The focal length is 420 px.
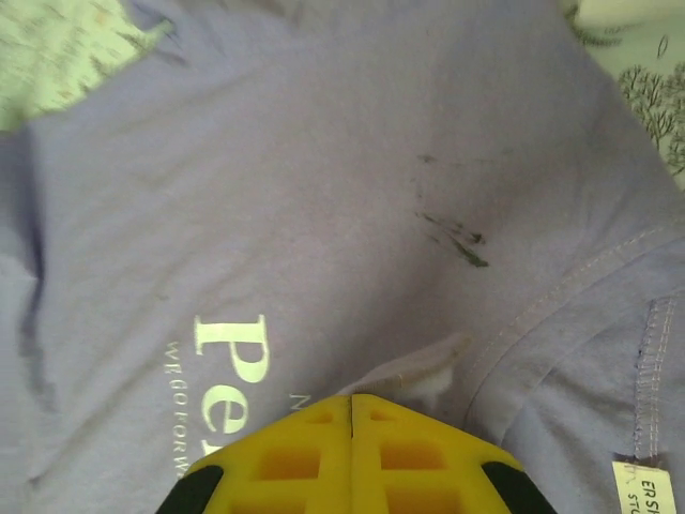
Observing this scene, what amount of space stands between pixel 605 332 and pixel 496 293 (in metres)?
0.042

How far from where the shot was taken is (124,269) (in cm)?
26.9

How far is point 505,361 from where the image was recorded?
0.172 meters

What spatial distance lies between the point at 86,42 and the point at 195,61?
0.108 meters

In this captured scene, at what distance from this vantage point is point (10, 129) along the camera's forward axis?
328 millimetres

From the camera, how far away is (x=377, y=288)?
196mm

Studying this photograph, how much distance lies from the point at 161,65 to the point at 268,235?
135mm

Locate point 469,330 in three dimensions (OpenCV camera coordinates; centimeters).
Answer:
(5.3, 3.1, 17.8)

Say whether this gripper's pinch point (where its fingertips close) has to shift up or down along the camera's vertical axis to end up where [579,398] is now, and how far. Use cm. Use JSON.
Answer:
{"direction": "down", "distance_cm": 1.9}

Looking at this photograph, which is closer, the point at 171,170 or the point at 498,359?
the point at 498,359

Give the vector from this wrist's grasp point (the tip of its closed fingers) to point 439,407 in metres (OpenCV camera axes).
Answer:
(0.039, 0.028, 0.083)

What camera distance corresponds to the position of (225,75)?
236 mm

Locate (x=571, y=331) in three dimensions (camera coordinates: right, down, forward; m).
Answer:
(0.088, 0.029, 0.162)

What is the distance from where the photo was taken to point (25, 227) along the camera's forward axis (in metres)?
0.314

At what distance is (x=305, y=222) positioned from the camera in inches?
8.37

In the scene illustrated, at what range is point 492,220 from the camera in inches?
6.87

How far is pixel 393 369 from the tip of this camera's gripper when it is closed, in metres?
0.076

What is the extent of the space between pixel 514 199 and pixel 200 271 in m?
0.172

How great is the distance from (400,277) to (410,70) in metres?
0.095

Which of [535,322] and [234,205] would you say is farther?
[234,205]

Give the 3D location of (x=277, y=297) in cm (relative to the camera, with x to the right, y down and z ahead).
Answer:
(-3.6, 2.1, 21.9)

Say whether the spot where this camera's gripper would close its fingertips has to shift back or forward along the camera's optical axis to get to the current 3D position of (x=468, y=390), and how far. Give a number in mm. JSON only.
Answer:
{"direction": "forward", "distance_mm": 84}

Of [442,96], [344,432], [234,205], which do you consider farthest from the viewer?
[234,205]

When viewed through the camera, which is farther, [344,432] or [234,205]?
[234,205]

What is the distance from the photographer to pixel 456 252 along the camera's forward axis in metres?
0.181

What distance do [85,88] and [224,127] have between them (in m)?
0.134

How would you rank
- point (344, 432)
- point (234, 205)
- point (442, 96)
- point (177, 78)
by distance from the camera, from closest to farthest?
point (344, 432) < point (442, 96) < point (234, 205) < point (177, 78)
